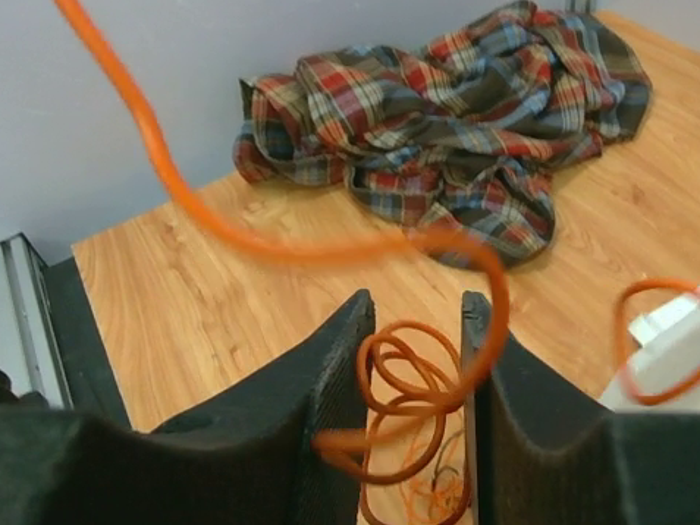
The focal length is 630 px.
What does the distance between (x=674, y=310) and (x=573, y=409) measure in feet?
1.38

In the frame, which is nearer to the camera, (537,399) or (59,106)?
(537,399)

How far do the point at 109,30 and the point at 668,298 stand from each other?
53.7cm

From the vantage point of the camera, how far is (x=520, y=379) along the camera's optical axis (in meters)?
0.09

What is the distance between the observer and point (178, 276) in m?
0.60

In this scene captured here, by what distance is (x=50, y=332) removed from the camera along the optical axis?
0.60 meters

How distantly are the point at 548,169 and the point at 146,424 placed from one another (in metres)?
0.40

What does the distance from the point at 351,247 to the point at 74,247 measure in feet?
0.91

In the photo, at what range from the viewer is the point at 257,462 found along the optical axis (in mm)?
62

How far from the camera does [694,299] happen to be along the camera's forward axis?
1.446 feet

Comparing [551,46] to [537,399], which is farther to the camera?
[551,46]

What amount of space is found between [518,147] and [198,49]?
1.075 feet

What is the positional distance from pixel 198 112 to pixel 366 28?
0.671 feet

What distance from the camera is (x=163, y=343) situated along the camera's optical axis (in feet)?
1.79

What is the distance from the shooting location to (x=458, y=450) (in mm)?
429

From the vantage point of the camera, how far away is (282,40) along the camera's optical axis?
666mm

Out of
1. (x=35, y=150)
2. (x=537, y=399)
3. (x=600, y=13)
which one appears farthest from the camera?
(x=600, y=13)

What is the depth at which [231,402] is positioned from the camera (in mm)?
88

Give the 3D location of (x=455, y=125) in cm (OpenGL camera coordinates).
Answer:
(9.6, 12.4, -55.7)

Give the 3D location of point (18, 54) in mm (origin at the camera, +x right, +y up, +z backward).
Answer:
(-279, 178, -573)

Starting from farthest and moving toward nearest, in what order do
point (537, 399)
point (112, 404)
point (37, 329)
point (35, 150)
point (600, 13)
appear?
point (600, 13)
point (35, 150)
point (37, 329)
point (112, 404)
point (537, 399)

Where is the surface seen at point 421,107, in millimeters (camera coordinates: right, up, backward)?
(69, 146, -586)

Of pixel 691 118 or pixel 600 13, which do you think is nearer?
pixel 691 118
